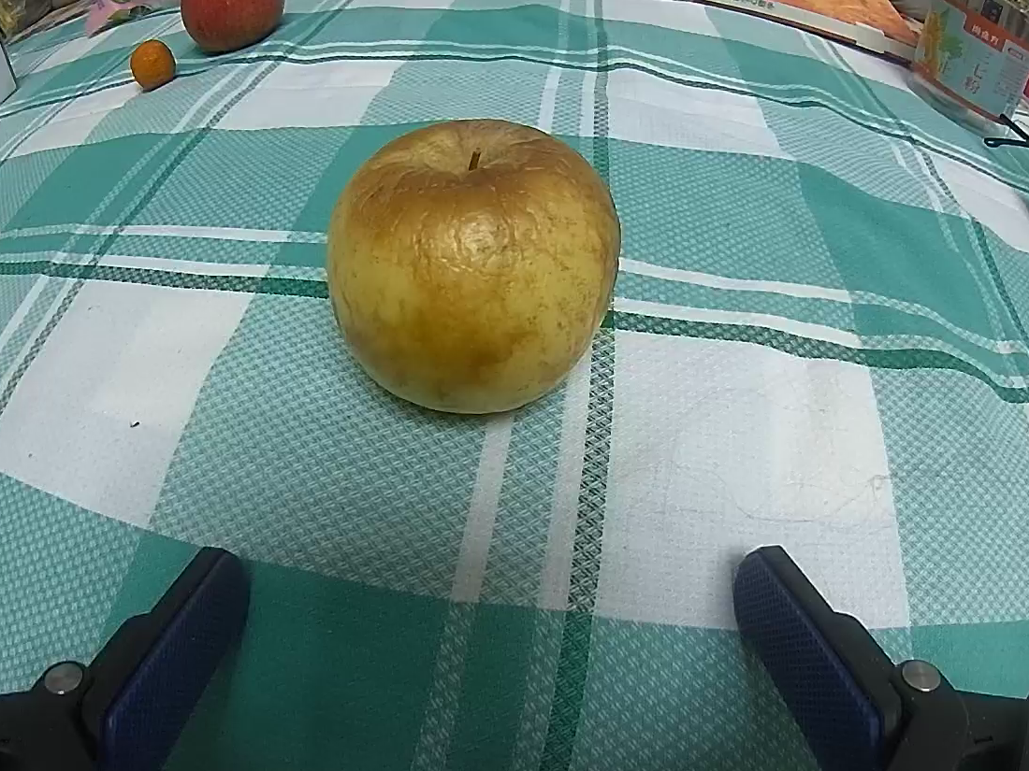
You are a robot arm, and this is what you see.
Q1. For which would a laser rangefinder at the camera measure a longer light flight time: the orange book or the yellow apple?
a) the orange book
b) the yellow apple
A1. a) the orange book

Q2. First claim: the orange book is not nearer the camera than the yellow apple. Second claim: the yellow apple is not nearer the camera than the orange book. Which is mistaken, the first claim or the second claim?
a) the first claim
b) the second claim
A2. b) the second claim

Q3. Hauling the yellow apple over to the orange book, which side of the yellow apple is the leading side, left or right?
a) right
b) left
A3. a) right

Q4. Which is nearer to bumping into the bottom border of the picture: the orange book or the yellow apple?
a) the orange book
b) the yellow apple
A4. b) the yellow apple

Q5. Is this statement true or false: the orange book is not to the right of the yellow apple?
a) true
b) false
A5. b) false

